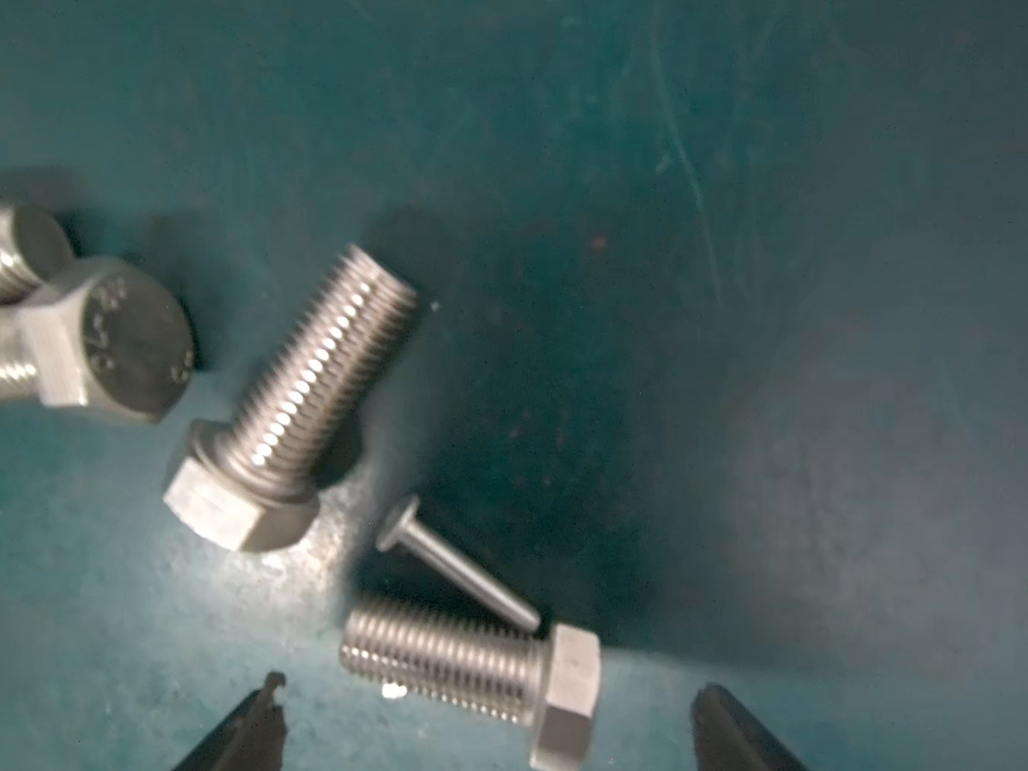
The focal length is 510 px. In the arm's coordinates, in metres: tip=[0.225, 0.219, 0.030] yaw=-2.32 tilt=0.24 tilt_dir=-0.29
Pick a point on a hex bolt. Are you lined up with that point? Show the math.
Hex bolt: pixel (520, 680)
Spot straight below the gripper: (484, 700)
Offset right in the picture ~ 0.007 m
Offset up in the picture ~ 0.005 m
Picture right, in the arm's axes = (cos(yaw), sin(yaw)) = (cos(-2.32), sin(-2.32)) = (-0.681, -0.732)
Picture up, in the arm's axes = (-sin(yaw), cos(yaw)) = (0.732, -0.681)
Move = offset right * picture right + offset up * picture up = 0.007 * (-0.681, -0.732) + 0.005 * (0.732, -0.681) = (-0.001, -0.009) m
Goal = tip + move = (0.225, 0.219) + (-0.001, -0.009) = (0.224, 0.210) m
Distance to move = sqrt((-0.001)**2 + (-0.009)**2) = 0.009 m
Lined up (within 0.02 m)? 0.009 < 0.02, so yes
